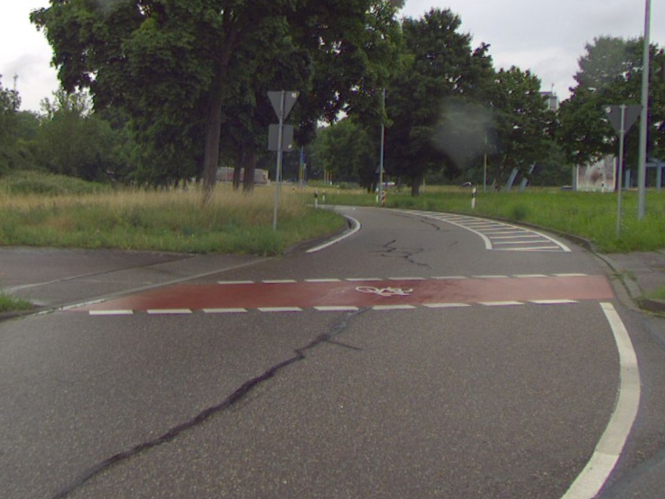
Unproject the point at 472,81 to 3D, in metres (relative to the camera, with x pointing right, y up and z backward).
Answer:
(10.58, 12.69, -63.69)

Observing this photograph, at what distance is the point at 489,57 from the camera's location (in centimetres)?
6671

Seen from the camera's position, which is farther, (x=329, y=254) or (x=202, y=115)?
(x=202, y=115)

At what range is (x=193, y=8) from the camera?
16990 mm

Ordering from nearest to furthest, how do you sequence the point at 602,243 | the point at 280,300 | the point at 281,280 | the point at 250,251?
1. the point at 280,300
2. the point at 281,280
3. the point at 250,251
4. the point at 602,243

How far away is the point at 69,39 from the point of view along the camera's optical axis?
19190 millimetres

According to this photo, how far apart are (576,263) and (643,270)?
3.76 feet

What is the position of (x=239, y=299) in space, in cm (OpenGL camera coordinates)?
(-119, -61, -995)

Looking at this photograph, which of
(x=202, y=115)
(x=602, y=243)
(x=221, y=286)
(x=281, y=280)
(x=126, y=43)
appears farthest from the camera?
(x=202, y=115)

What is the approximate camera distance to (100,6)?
18153 millimetres

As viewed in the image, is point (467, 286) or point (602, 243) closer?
point (467, 286)

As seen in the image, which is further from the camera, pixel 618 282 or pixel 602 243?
pixel 602 243

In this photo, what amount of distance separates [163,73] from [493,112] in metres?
47.1

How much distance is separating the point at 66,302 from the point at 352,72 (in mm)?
23799

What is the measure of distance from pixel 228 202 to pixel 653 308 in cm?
1552

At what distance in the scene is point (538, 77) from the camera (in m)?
80.3

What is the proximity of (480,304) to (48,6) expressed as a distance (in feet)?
49.2

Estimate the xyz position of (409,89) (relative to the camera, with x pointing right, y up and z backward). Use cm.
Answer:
(570, 1176, -6169)

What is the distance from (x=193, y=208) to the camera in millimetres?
20937

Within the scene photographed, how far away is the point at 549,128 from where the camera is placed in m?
80.2

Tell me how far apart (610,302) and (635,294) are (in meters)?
1.02

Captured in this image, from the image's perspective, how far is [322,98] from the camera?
3246cm

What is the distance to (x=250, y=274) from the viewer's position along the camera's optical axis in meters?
12.9
